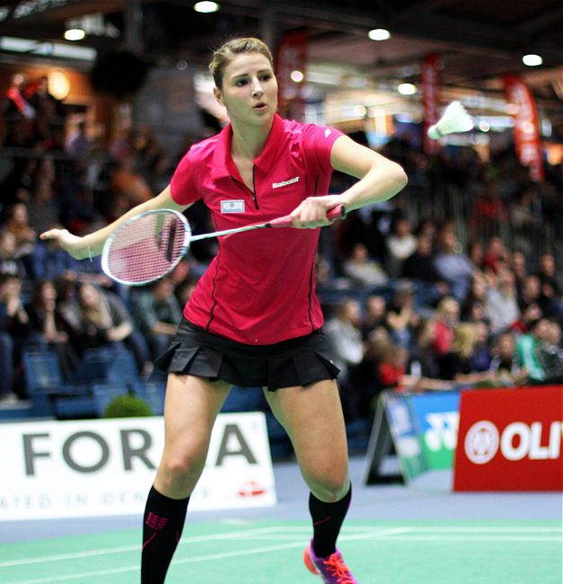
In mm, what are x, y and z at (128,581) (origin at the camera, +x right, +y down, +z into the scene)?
(-706, 1338, 5363)

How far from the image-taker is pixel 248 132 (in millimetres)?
4047

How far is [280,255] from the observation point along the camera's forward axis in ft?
13.1

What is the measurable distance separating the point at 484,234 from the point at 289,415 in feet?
51.7

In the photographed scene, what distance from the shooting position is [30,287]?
37.4ft

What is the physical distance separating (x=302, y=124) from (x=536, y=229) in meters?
16.9

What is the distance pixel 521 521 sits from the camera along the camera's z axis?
7434mm

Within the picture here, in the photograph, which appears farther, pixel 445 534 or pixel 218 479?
pixel 218 479

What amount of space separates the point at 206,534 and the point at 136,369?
4180mm

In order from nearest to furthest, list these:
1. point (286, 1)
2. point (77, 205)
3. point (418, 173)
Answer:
point (77, 205), point (286, 1), point (418, 173)

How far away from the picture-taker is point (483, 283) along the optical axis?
52.6 ft

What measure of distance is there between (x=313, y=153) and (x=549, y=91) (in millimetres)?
23030

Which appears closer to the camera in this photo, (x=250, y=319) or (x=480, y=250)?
(x=250, y=319)

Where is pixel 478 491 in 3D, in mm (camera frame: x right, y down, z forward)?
(1562, 1580, 9219)

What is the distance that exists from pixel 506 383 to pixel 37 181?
5.49 meters

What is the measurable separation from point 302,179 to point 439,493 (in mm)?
5829

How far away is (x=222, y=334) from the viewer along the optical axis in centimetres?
409

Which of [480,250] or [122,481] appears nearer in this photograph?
[122,481]

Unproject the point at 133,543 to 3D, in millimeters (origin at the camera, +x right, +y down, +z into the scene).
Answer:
(-877, 1485, 6867)

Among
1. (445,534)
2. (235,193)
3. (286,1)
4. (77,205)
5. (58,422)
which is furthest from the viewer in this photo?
(286,1)

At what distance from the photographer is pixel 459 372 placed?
13.5 meters

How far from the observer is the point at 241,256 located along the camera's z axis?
159 inches

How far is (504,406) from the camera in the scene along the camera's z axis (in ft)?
29.9
